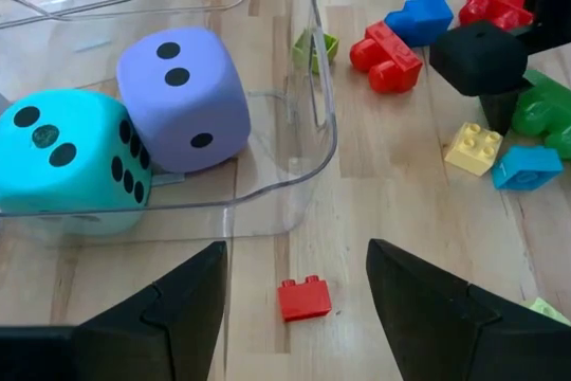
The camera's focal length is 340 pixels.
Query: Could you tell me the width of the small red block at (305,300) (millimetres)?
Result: 21
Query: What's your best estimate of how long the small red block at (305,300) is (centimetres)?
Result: 3.2
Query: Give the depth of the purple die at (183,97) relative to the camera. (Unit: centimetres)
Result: 22.5
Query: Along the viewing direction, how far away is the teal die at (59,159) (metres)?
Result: 0.206
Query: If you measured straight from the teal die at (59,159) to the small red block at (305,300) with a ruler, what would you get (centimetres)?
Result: 17.4
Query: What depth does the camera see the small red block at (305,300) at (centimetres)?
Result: 21.7
